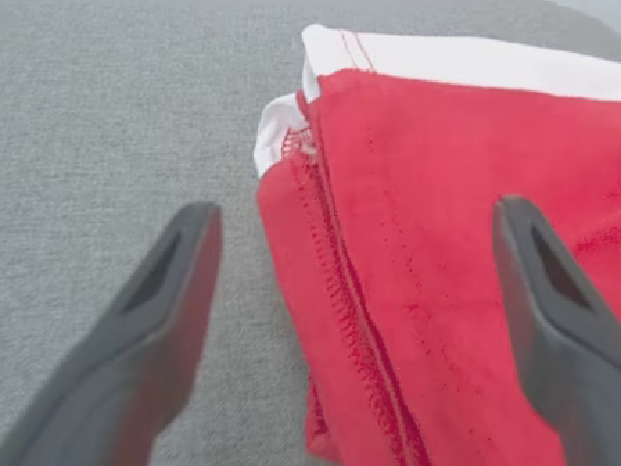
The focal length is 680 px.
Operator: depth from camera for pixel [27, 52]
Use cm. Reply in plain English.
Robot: The camera is separated from pixel [27, 52] by 33.8 cm.
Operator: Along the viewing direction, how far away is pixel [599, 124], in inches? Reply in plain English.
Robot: The camera is separated from pixel [599, 124] by 8.1 in.
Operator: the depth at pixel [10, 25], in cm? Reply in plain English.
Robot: Along the camera's viewing axis, pixel [10, 25] is 36.0 cm out.
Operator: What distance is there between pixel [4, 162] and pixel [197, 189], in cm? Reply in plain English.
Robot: Pixel [197, 189] lies at a distance from pixel [4, 162] of about 7.5 cm.
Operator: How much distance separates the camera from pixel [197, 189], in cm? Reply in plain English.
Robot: The distance between the lens and pixel [197, 189] is 27.1 cm.
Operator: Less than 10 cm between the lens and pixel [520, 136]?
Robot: no
